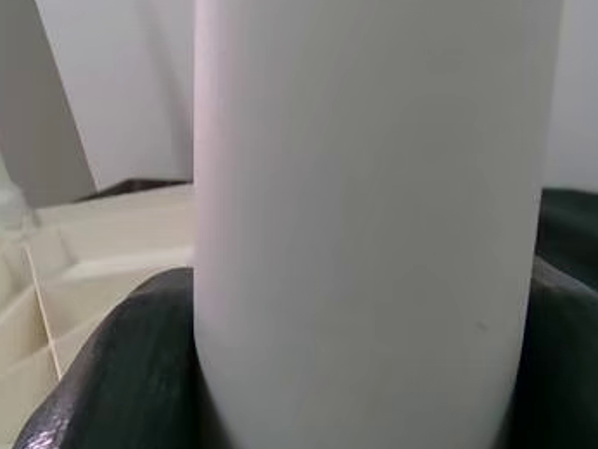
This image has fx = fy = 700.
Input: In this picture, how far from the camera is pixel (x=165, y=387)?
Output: 64 mm.
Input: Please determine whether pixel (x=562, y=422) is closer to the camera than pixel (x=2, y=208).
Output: Yes.
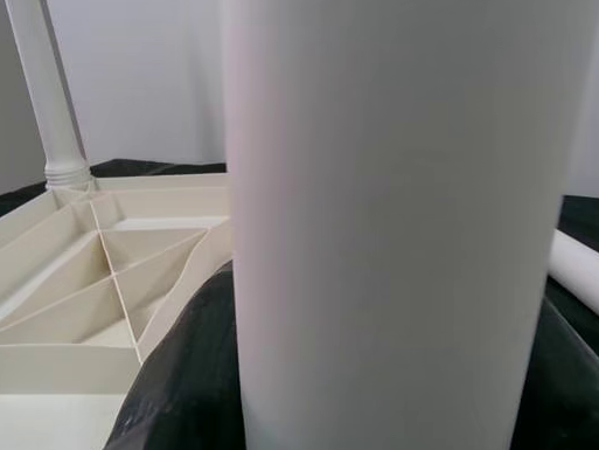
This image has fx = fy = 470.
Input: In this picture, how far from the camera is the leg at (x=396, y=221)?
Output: 53 mm.
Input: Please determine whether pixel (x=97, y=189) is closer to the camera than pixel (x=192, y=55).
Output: Yes.
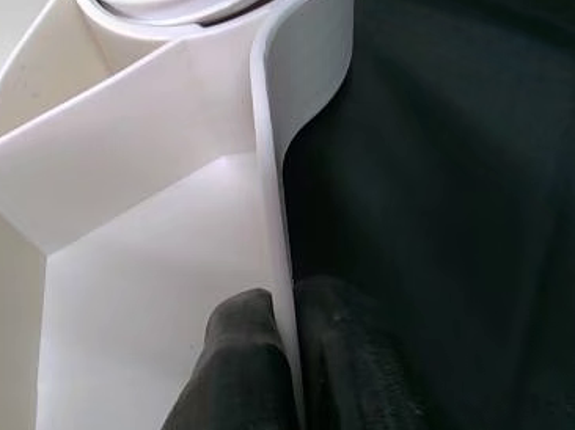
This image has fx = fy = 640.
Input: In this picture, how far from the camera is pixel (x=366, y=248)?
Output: 122 mm.
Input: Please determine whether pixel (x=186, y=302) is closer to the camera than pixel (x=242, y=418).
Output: No.
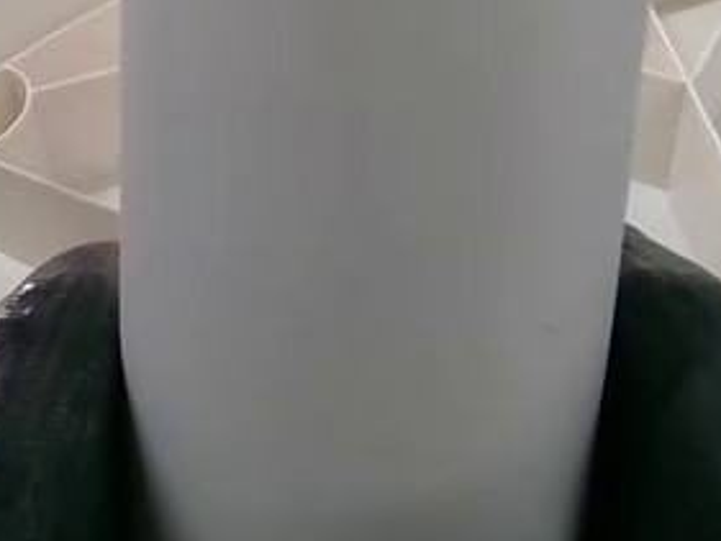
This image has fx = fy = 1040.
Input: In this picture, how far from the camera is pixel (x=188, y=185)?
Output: 61 mm.
